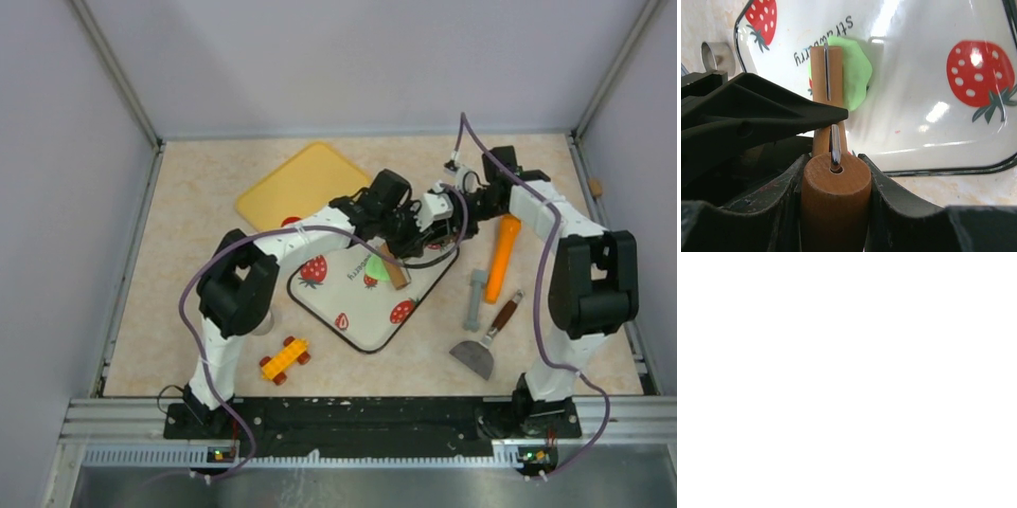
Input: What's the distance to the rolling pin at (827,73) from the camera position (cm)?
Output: Approximately 20.7 cm
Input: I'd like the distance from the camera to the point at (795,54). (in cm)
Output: Approximately 29.9 cm
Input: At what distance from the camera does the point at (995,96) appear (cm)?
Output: Approximately 16.9 cm
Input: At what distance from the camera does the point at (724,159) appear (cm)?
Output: Approximately 10.4 cm
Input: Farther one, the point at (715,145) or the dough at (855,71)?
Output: The dough at (855,71)
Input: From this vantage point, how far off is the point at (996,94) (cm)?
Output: Approximately 16.8 cm
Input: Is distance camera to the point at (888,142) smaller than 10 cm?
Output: Nope
